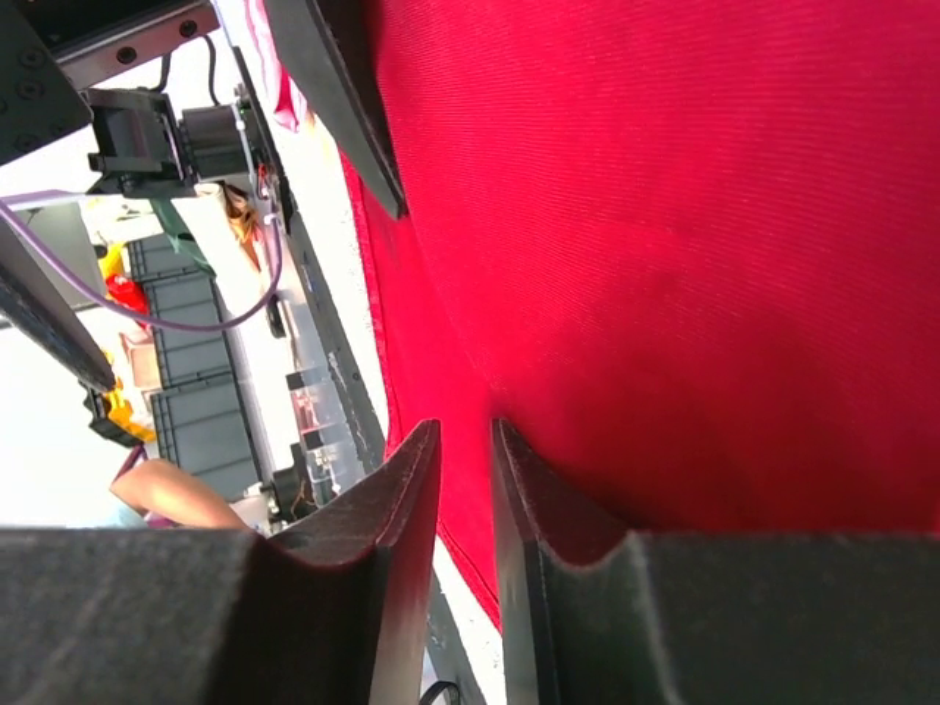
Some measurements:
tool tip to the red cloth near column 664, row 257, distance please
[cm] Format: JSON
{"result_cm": 8.5}
